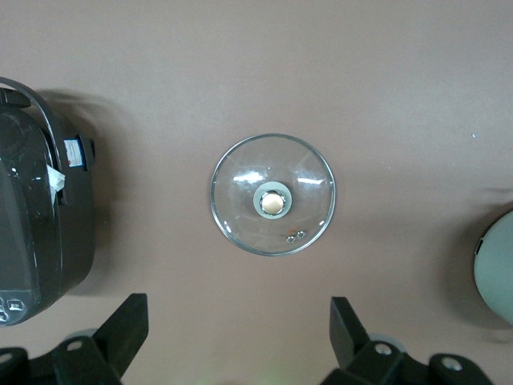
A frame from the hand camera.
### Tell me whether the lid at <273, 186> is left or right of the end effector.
Right

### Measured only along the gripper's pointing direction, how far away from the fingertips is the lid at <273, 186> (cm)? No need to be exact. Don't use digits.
Forty centimetres

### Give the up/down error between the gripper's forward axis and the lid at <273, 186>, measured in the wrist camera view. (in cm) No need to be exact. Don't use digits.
Up by four centimetres

